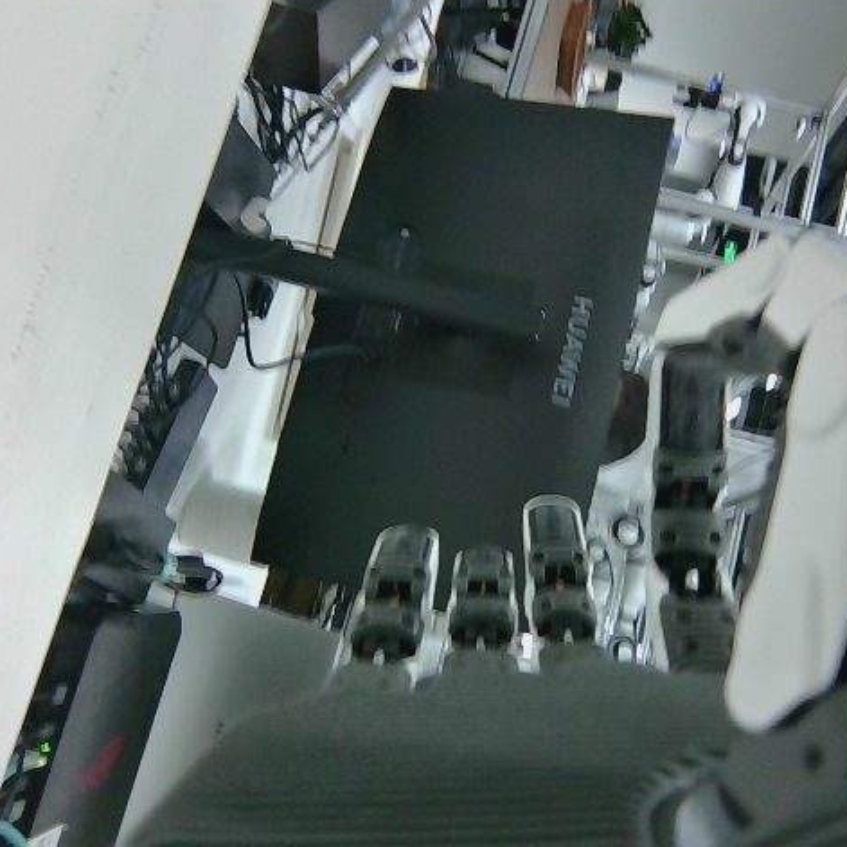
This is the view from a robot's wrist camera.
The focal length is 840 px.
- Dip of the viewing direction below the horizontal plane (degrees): 10
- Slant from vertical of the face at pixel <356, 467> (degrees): 5
